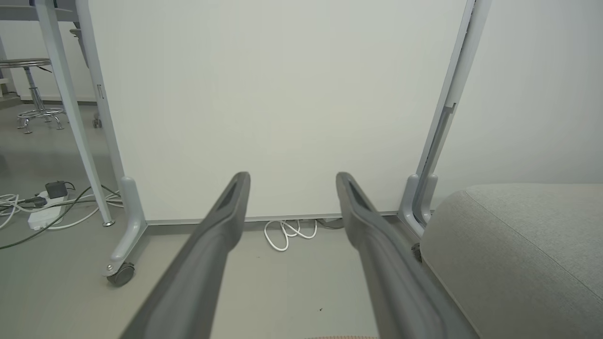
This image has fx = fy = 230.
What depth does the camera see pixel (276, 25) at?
Looks like 57.6 centimeters.

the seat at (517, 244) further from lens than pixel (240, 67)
No

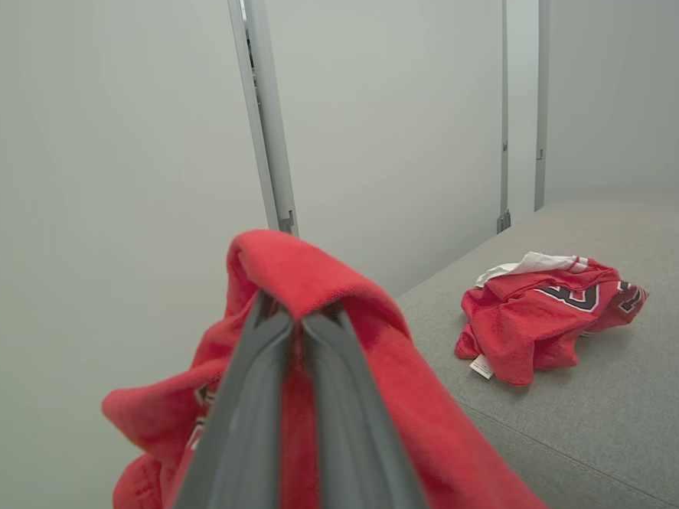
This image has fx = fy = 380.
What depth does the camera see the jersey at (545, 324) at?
Looks like 44.0 centimeters.

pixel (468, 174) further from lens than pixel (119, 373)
Yes

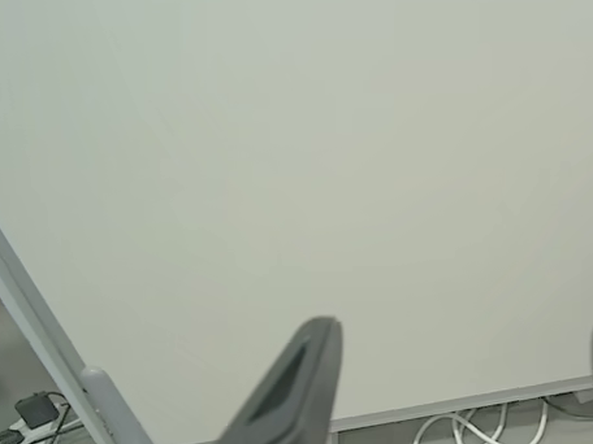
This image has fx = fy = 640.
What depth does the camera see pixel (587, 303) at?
Looks like 71.5 centimeters.

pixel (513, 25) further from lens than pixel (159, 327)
No

